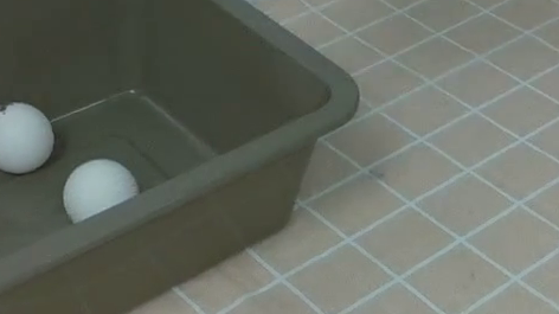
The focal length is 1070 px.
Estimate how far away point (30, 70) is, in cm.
64.0
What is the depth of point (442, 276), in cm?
58.4
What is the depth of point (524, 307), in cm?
56.5
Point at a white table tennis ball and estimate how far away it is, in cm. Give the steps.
Location: (15, 125)
Endpoints: (17, 103), (17, 173)
Apparent span = 173 - 103 = 70 px
Physical span ~ 4.0 cm
Depth = focal length * physical span / apparent span = 1070 * 4.0 / 70 = 61.1 cm
